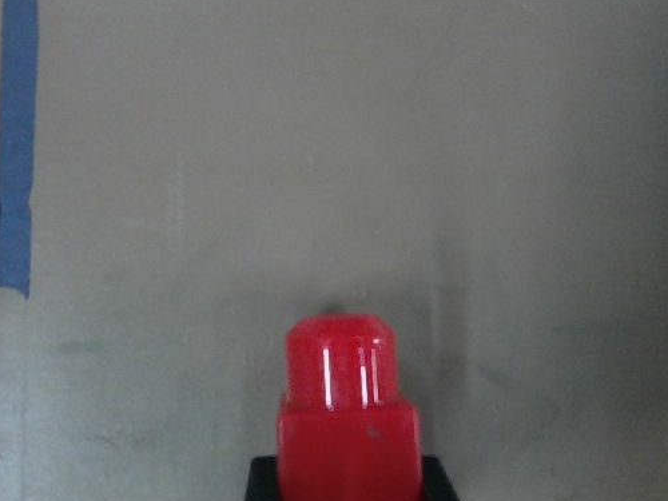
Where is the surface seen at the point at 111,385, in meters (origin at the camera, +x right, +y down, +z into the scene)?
(-0.060, 0.037, 0.164)

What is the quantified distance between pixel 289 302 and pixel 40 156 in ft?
0.258

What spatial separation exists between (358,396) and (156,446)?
0.063m

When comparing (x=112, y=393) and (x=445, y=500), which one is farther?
(x=112, y=393)

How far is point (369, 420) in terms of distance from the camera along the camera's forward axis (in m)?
0.136

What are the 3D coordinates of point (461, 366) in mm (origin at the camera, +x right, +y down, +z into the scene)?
(35, 32, 170)

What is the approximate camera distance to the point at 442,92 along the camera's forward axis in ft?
0.570

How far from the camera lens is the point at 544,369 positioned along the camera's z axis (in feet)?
0.561

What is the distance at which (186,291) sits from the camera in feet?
0.548

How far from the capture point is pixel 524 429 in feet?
0.558

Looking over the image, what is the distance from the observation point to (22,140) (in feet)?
0.546

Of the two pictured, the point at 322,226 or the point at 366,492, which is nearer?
the point at 366,492

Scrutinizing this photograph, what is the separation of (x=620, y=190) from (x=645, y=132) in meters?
0.017

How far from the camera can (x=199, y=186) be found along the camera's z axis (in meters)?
0.169

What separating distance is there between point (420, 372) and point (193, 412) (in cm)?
6.3

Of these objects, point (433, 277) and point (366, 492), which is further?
point (433, 277)

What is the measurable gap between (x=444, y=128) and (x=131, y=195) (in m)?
0.087

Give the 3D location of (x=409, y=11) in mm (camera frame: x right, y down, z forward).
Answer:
(21, -66, 174)

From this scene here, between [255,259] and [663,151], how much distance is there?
0.115 metres

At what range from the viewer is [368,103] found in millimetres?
172

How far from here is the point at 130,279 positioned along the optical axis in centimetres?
16.6
